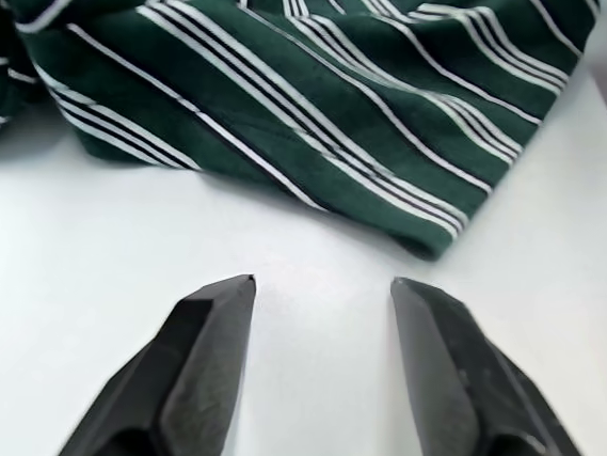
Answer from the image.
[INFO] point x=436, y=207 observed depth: 11.9 centimeters.
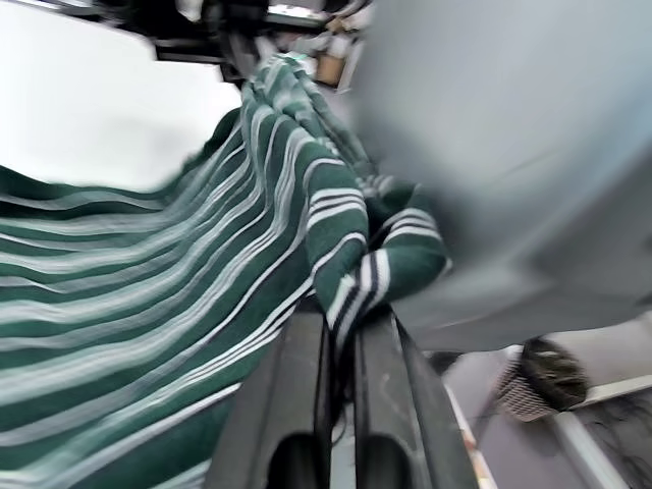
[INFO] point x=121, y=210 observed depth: 21.0 centimeters.
